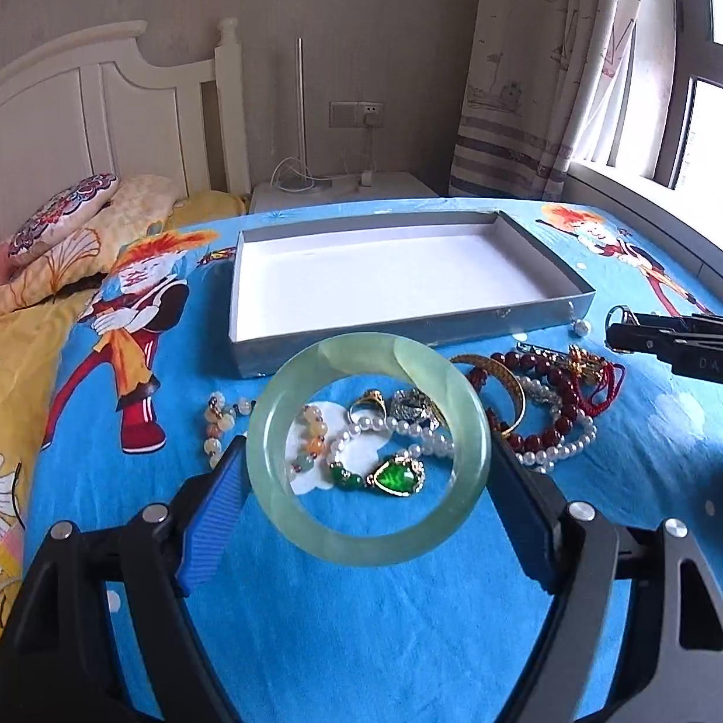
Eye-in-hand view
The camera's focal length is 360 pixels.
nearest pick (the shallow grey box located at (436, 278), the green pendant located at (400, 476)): the green pendant
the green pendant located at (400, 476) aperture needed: 2.4 cm
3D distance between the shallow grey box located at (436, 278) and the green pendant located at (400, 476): 19.7 cm
